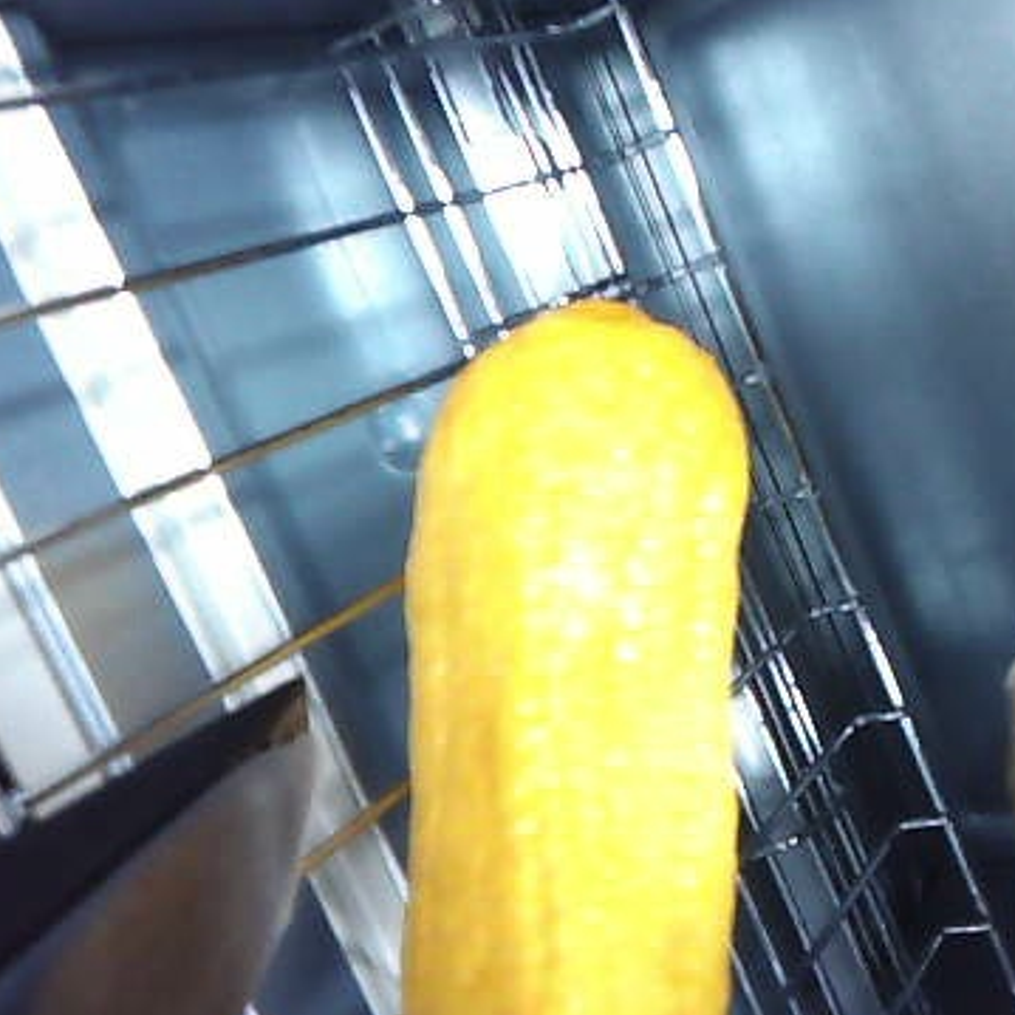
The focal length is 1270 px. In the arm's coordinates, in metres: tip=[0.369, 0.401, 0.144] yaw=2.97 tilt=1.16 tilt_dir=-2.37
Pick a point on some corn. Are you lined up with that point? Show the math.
Corn: pixel (569, 646)
Spot straight below the gripper: (671, 714)
Gap right in the image ≈ 0.000 m
Gap up in the image ≈ 0.010 m
Image right, in the arm's axes = (cos(yaw), sin(yaw)) = (cos(2.97), sin(2.97)) = (-0.985, 0.171)
Image up, in the arm's axes = (-sin(yaw), cos(yaw)) = (-0.171, -0.985)
Move = gap right × image right + gap up × image up = 0.000 × (-0.985, 0.171) + 0.010 × (-0.171, -0.985) = (-0.002, -0.010) m
Target = tip + move = (0.369, 0.401) + (-0.002, -0.010) = (0.367, 0.391) m
Length of the move = √((-0.002)² + (-0.010)²) = 0.010 m
Lined up (within 0.02 m)? 0.010 < 0.02, so yes
